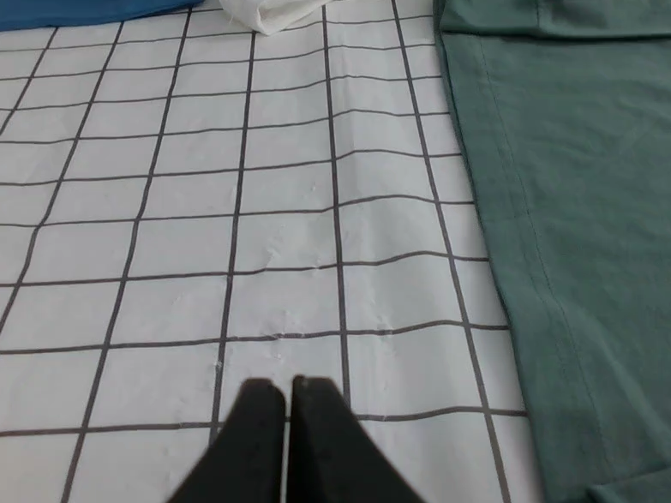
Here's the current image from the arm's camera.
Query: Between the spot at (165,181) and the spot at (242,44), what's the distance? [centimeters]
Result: It comes to 15.3 cm.
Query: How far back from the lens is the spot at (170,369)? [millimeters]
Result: Maybe 292 mm.
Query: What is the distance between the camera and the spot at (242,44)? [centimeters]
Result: Looks like 50.0 cm.
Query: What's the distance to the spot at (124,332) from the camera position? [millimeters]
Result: Maybe 308 mm.
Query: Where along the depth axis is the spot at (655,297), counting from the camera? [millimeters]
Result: Roughly 309 mm.
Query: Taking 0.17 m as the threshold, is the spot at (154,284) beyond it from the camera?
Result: Yes.
